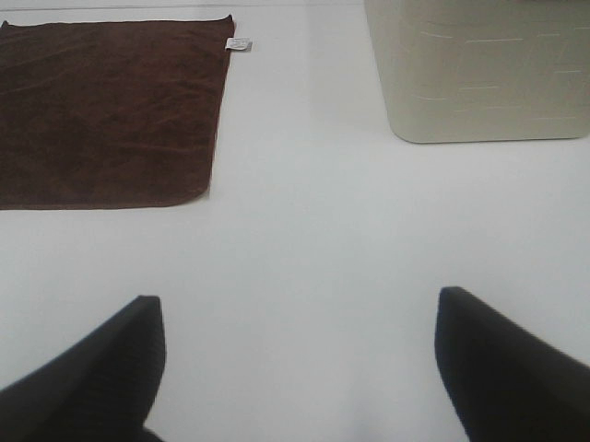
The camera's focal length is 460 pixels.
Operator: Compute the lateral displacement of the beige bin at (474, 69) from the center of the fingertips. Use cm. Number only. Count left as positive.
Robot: -16.5
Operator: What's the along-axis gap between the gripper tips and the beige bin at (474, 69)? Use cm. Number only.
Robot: 32.2
